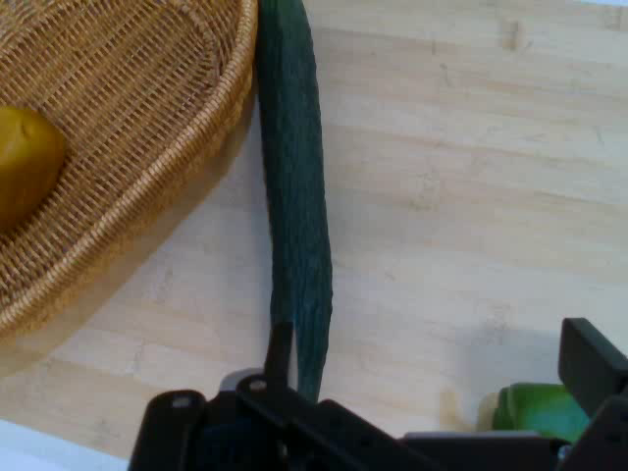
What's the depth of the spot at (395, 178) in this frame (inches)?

~14.9 in

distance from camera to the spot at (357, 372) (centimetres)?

~34.3 cm

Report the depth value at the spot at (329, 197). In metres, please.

~0.383 m

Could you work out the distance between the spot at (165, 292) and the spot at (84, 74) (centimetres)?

~17.9 cm

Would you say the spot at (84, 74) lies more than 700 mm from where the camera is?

no

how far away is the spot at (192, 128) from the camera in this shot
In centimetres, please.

~32.3 cm

